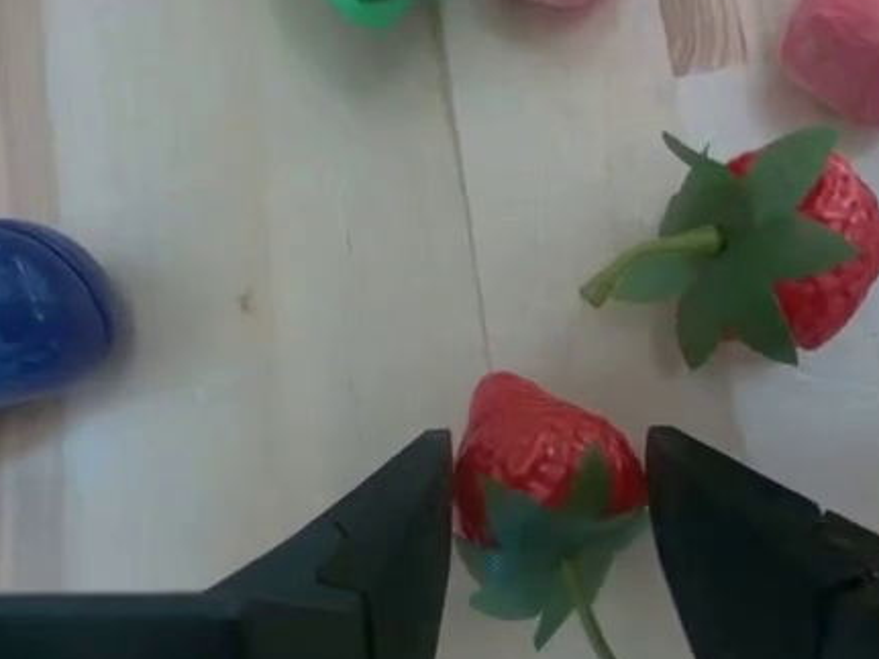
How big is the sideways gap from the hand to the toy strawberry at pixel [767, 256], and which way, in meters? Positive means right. +0.030
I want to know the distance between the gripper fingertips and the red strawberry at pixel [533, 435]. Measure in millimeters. 10
